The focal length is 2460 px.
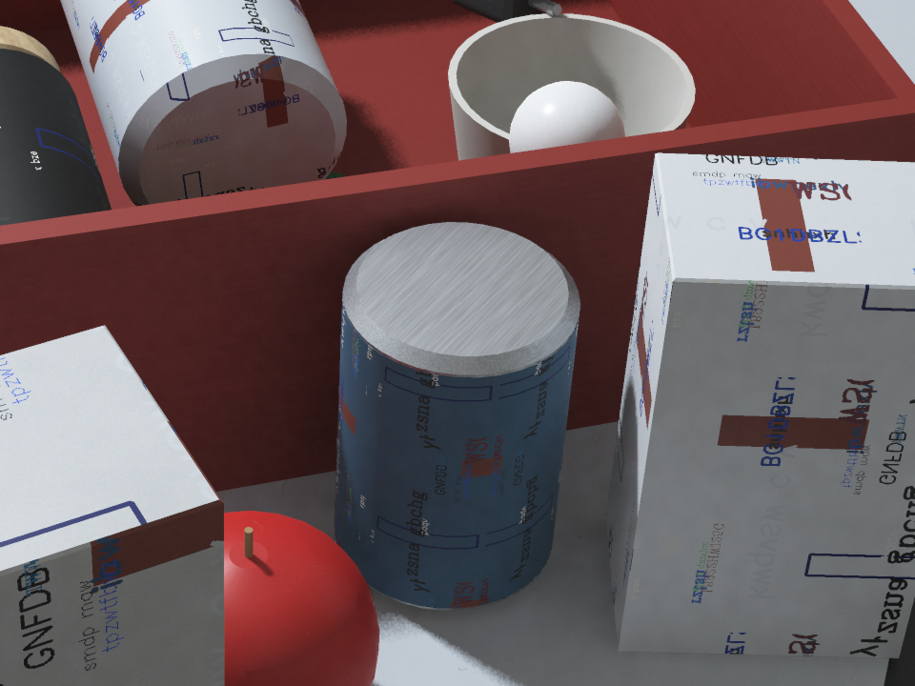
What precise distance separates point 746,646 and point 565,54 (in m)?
0.254

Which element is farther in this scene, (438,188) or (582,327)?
(582,327)

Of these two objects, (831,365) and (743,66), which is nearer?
(831,365)

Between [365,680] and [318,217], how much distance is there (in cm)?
15.0

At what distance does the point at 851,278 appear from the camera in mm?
703

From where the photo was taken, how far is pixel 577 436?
877 mm

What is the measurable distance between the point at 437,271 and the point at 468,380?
46 mm

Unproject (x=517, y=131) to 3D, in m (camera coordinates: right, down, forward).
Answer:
(0.020, -0.072, 0.831)

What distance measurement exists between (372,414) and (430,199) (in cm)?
7.6

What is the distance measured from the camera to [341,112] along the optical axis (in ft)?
2.881

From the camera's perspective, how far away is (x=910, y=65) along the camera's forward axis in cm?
107.3

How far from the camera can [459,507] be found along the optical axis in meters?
0.773

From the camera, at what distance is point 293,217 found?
2.552 ft

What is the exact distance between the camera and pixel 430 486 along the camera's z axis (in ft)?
2.518

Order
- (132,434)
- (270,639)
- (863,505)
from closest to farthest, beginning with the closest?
(132,434), (270,639), (863,505)

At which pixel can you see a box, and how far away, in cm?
(769,412), 73.2 cm

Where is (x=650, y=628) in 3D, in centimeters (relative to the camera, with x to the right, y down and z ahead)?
(6.2, 9.2, 79.1)

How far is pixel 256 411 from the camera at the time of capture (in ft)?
2.712
